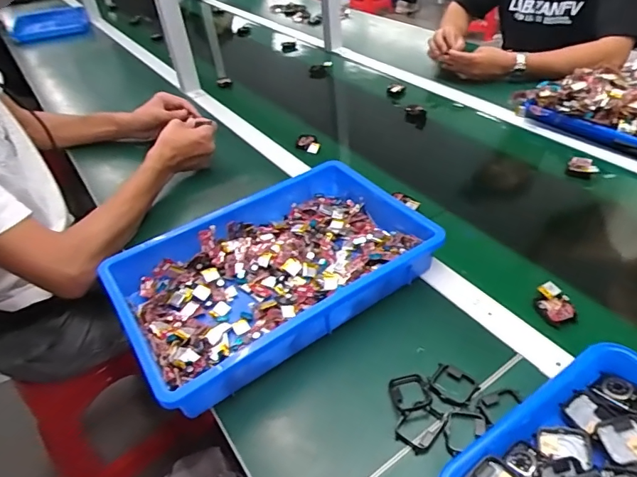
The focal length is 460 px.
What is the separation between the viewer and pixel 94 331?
0.92 meters

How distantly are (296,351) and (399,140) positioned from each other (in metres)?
1.39

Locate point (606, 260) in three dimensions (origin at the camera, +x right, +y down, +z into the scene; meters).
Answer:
(0.947, 0.071, 1.469)

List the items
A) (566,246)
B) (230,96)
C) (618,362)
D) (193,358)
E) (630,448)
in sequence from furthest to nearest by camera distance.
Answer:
(566,246) → (230,96) → (193,358) → (618,362) → (630,448)

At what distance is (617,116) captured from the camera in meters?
0.76

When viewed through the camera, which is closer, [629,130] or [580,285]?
[629,130]

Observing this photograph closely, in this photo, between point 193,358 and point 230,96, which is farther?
point 230,96

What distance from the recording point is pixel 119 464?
115.4cm

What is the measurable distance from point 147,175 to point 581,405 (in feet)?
2.33

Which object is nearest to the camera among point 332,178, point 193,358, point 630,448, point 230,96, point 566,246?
point 630,448

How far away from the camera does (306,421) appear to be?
1.531 ft

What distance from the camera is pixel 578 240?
4.889 ft

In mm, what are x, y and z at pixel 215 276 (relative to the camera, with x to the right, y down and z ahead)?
(-136, 50, 621)

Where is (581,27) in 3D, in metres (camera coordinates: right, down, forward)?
(0.644, -0.518, 1.096)

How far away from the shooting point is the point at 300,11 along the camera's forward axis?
1805mm

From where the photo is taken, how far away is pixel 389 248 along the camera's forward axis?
59.1 centimetres

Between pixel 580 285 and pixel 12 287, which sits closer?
pixel 12 287

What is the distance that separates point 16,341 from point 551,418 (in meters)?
0.89

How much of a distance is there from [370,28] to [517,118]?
0.94 meters

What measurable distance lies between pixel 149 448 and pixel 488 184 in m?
1.29

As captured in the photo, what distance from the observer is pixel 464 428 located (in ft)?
1.40

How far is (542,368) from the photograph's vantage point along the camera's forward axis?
0.47 meters

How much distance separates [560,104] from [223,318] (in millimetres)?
712
